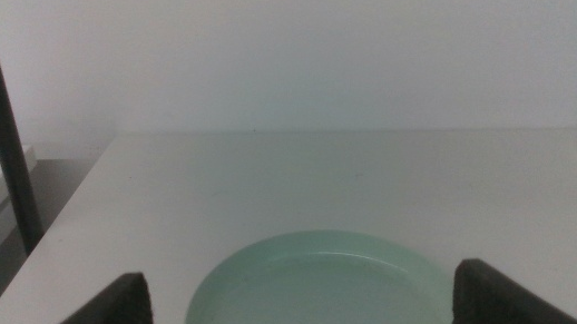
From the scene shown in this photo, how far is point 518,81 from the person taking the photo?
2.023ft

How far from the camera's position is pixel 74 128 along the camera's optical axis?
658 millimetres

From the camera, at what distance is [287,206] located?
48.8 cm

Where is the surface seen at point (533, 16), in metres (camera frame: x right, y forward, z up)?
(0.282, 0.583, 0.168)

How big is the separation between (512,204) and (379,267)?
0.578ft

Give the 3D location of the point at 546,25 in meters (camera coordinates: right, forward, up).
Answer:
(0.299, 0.586, 0.159)

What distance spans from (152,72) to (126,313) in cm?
55.9

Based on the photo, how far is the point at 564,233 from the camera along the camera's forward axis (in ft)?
1.43

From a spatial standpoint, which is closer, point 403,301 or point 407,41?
point 403,301

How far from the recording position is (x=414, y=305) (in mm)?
354

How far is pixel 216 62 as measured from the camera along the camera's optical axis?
0.62 meters

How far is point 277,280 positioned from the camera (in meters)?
0.38

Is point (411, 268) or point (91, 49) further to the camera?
point (91, 49)

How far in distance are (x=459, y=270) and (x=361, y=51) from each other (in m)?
0.52

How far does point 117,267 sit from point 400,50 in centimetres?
40.1

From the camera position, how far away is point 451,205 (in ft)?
1.58

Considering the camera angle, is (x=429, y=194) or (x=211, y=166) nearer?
(x=429, y=194)

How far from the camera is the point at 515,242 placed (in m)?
0.42

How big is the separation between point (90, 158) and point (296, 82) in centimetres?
29.3

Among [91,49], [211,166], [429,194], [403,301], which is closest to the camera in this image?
[403,301]

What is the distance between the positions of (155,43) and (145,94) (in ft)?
0.21

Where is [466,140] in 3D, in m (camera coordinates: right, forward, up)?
(0.220, 0.622, 0.026)

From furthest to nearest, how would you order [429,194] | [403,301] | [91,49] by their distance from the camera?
[91,49] > [429,194] > [403,301]
